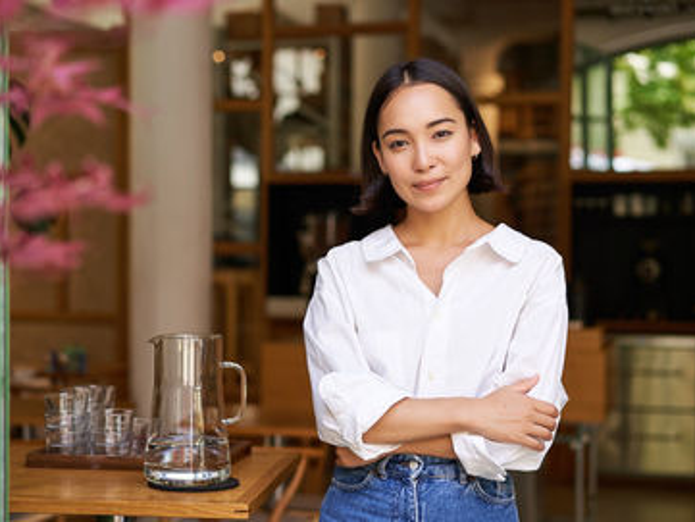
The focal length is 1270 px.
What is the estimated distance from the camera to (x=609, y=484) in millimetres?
8105

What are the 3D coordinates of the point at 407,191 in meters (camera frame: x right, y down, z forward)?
(0.10, -0.12, 2.24)

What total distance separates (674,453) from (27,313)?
4.44 metres

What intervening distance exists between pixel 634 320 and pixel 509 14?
2.29m

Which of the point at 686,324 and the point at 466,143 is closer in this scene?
the point at 466,143

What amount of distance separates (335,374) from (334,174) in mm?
6287

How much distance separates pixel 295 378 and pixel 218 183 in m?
2.46

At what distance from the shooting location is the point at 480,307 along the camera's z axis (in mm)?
2222

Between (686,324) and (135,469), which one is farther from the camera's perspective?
(686,324)

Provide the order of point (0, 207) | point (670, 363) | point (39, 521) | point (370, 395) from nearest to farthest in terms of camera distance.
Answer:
1. point (0, 207)
2. point (370, 395)
3. point (39, 521)
4. point (670, 363)

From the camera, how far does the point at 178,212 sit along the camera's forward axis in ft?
22.8

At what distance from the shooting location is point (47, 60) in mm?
1133

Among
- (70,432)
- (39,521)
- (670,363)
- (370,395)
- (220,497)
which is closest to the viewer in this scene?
(370,395)

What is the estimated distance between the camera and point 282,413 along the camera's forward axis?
556cm

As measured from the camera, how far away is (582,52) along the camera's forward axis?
8.47m

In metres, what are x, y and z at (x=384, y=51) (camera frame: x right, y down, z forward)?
(0.24, -1.38, 8.35)

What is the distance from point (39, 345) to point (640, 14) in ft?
15.4

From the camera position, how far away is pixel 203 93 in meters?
7.02

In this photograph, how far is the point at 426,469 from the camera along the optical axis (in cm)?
215

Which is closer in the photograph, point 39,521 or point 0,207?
point 0,207

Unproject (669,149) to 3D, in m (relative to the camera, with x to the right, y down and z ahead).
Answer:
(2.11, -0.73, 8.37)

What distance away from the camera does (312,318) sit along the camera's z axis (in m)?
2.30

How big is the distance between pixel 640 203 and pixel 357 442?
21.3 feet
